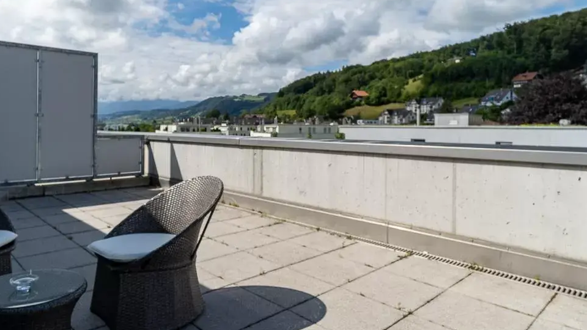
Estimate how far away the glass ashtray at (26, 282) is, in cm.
209.6
